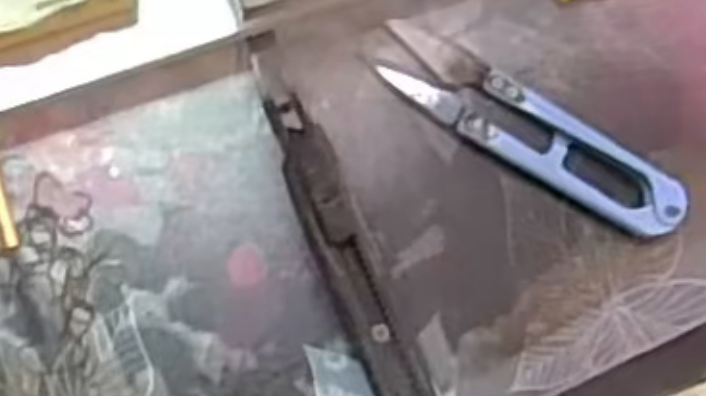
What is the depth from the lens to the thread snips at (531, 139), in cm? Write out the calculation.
Edges: (378, 61), (677, 232)
Actual size across the line of sight: about 10.1 cm
Apparent size = sqrt((677 - 378)^2 + (232 - 61)^2) = 344 px
Focal length: about 1200 px
Depth = focal length * actual size / apparent size = 1200 * 10.1 / 344 = 35.2 cm
